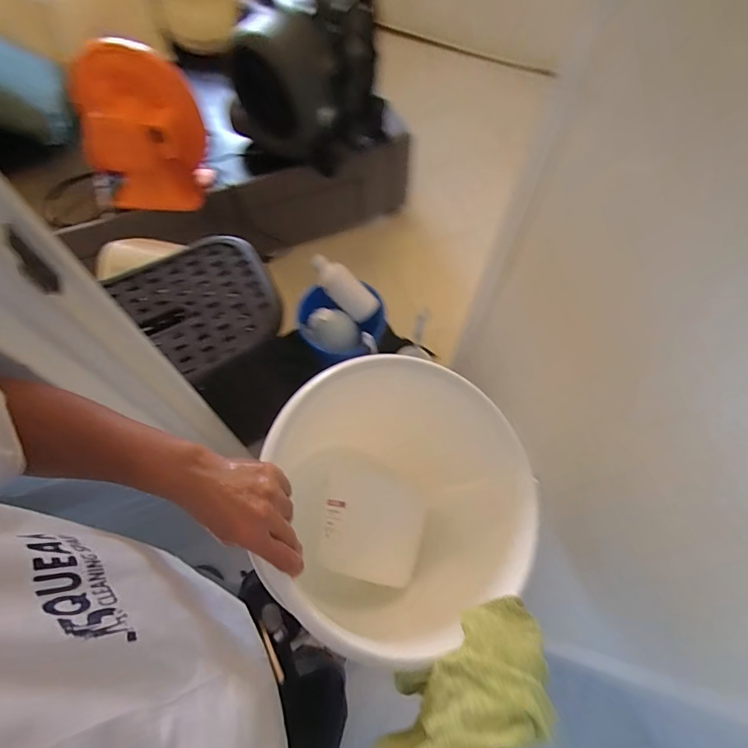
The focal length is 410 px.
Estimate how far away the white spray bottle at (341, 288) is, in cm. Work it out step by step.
Endpoints: (313, 256), (372, 315)
True size ≈ 24.1 cm
Size in the image = sqrt((372 - 313)^2 + (315 - 256)^2) = 83 px
Distance = focal length * true size / size in the image = 410 * 24.1 / 83 = 119.0 cm
